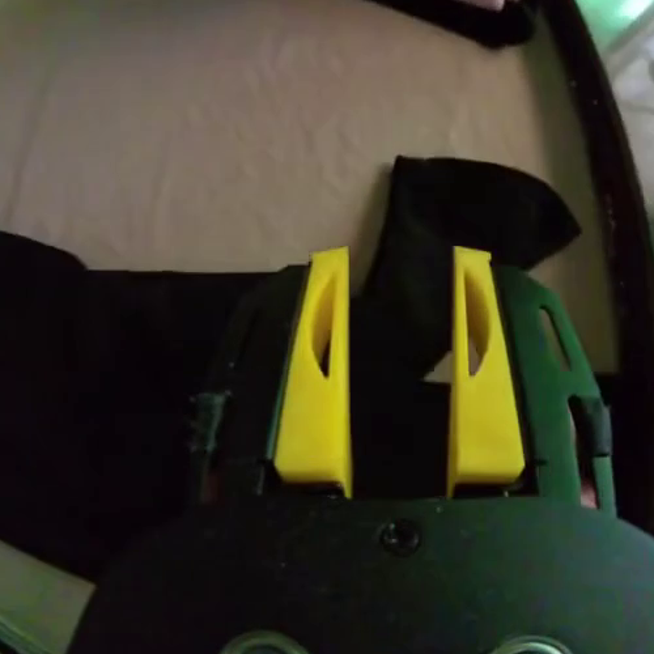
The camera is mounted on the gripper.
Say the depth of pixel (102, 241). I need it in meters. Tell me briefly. Seen from the camera, pixel (102, 241) lies at a depth of 0.242 meters.
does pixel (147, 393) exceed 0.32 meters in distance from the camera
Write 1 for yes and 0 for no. 0
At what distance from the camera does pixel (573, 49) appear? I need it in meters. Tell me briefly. In camera coordinates, pixel (573, 49) has a depth of 0.225 meters.
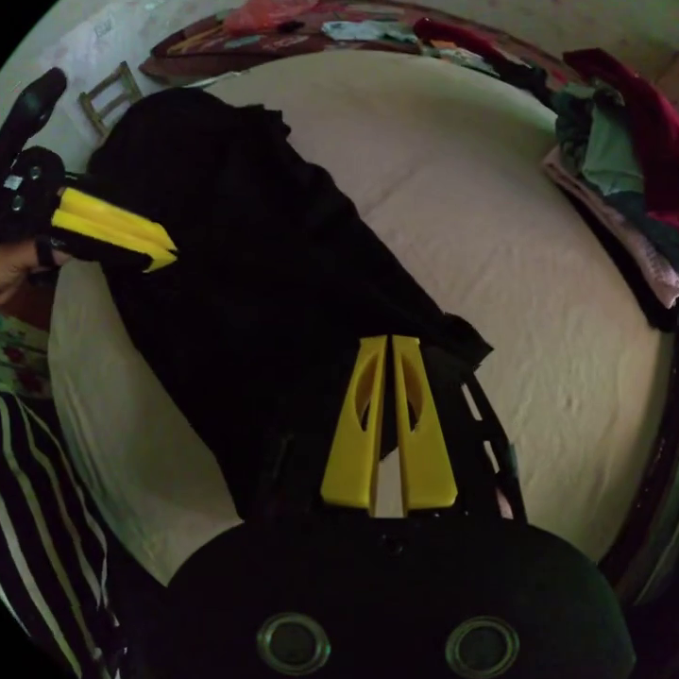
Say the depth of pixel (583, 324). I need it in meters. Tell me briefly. Seen from the camera, pixel (583, 324) lies at a depth of 0.225 meters.
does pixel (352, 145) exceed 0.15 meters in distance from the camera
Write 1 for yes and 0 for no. 1
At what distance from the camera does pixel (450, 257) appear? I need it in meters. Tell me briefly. In camera coordinates, pixel (450, 257) has a depth of 0.256 meters.
